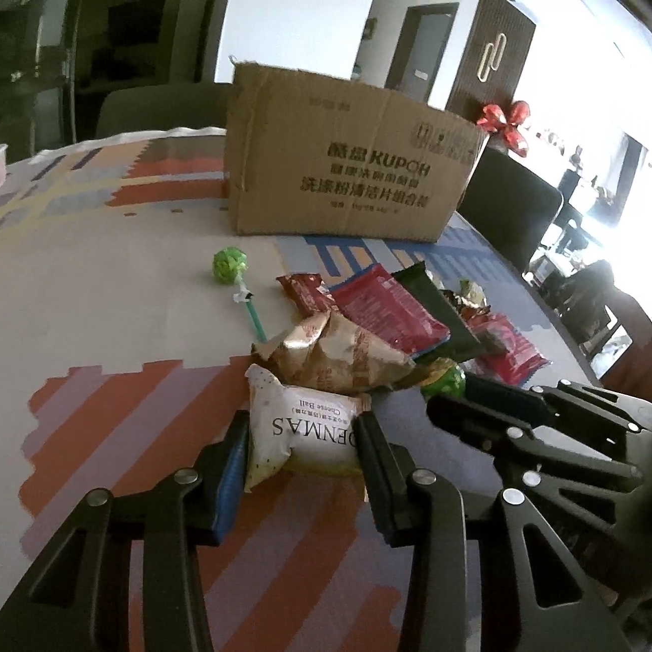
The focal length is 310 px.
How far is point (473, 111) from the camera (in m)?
1.745
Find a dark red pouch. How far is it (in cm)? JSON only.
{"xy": [370, 297], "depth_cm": 20.2}
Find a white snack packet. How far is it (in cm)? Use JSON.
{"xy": [301, 429], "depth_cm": 10.6}
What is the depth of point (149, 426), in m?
0.139
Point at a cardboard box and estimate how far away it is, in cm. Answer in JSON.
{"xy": [323, 155], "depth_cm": 21.2}
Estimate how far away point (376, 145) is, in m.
0.212
